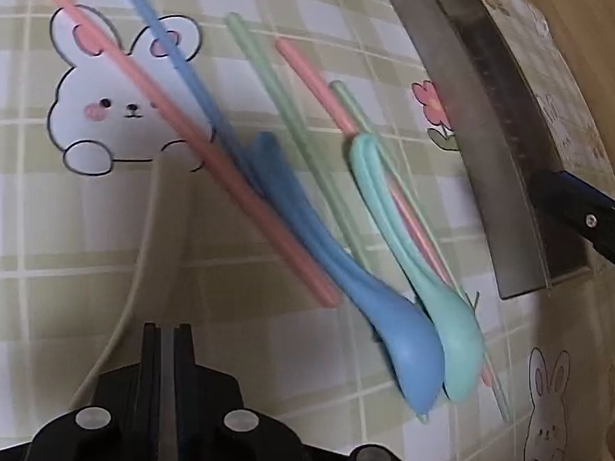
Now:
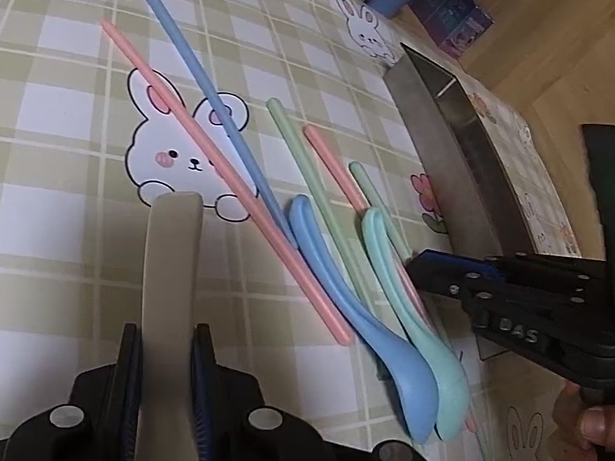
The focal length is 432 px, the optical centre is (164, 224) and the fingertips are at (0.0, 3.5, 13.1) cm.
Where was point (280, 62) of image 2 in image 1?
out of view
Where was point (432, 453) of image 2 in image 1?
[437, 422]
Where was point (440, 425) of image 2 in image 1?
[449, 385]
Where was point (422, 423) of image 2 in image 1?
[424, 390]
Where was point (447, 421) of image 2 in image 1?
[457, 380]
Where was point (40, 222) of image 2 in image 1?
out of view
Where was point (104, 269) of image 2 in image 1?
[30, 258]
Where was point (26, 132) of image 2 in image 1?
out of view
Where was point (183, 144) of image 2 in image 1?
[119, 89]
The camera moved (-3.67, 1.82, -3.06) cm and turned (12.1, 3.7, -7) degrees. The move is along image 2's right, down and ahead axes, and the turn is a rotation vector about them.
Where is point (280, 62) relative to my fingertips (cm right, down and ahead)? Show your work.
Same point in image 1: out of view, so can't triangulate
Depth by eye ≈ 29.5 cm
Right of the camera ≈ 8.6 cm
Down from the camera ≈ -12.0 cm
From the fingertips = (right, down, depth) - fingertips = (8.6, -12.0, 29.5) - (0.0, 3.5, 13.1) = (8.6, -15.5, 16.4) cm
Between the fingers? no
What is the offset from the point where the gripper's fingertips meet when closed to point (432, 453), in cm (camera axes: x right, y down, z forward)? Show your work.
Same point in image 1: (437, 422)
Lens distortion: too large to triangulate
Depth by eye ≈ 18.2 cm
Right of the camera ≈ 15.0 cm
Down from the camera ≈ 12.8 cm
From the fingertips = (right, down, depth) - fingertips = (15.0, 12.8, 18.2) - (0.0, 3.5, 13.1) = (15.0, 9.3, 5.1) cm
Between the fingers? no
